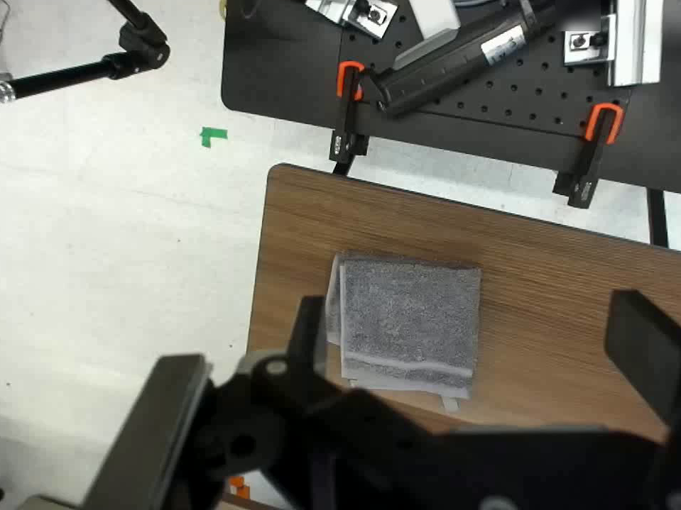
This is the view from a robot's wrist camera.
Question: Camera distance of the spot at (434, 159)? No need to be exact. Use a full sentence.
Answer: The spot at (434, 159) has a depth from the camera of 129 centimetres.

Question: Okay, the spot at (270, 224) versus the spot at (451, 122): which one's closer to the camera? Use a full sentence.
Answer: Looking at the spot at (270, 224) and the spot at (451, 122), what sits nearer the lens is the spot at (451, 122).

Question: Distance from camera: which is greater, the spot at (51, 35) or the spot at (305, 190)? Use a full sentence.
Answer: Comparing the spot at (51, 35) with the spot at (305, 190), the object at greater depth is the spot at (51, 35).

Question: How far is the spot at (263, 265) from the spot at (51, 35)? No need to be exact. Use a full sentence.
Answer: As the crow flies, the spot at (263, 265) to the spot at (51, 35) is 122 centimetres.

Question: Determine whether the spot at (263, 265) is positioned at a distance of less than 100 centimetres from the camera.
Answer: Yes.

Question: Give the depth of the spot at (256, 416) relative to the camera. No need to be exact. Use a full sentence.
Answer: From the viewpoint of this photo, the spot at (256, 416) is 11 centimetres away.

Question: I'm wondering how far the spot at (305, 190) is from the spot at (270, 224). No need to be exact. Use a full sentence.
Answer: The actual distance between the spot at (270, 224) and the spot at (305, 190) is close to 7 centimetres.

